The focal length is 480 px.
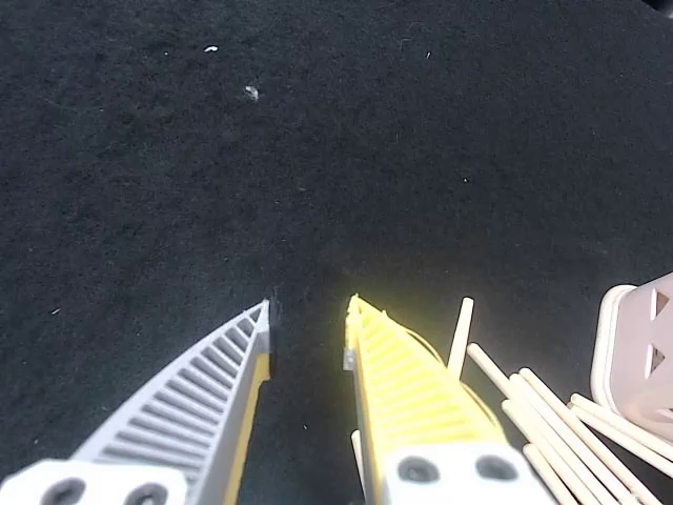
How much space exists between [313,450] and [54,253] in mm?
120

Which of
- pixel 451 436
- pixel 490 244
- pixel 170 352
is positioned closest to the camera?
pixel 451 436

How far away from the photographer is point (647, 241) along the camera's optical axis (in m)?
0.248

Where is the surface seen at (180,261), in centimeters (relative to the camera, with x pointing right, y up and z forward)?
(-5.7, -0.6, 18.9)

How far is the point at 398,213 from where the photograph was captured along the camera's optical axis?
221 mm

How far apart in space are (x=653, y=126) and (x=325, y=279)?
22.8 cm

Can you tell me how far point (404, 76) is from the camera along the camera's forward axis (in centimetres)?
25.4

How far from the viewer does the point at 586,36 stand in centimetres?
30.2

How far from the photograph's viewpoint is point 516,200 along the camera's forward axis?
9.40 inches

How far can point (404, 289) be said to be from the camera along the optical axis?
206 mm

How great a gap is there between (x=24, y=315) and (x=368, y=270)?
0.131 metres

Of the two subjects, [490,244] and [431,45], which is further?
[431,45]

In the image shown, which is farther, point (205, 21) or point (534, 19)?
point (534, 19)

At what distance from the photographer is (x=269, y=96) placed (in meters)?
0.229

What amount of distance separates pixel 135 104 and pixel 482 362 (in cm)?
18.5

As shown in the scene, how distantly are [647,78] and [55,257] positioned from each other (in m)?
0.344

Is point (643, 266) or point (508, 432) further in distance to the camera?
point (643, 266)

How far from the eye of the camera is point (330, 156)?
0.735ft

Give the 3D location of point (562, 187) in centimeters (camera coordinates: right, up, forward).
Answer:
(12.3, 3.0, 24.9)

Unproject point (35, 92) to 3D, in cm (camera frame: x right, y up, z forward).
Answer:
(-12.2, 6.4, 20.2)

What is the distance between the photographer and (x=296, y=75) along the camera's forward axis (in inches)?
9.33

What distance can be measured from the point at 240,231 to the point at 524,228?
0.136 meters

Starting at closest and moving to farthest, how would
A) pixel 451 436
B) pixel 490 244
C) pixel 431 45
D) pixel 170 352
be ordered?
pixel 451 436 → pixel 170 352 → pixel 490 244 → pixel 431 45
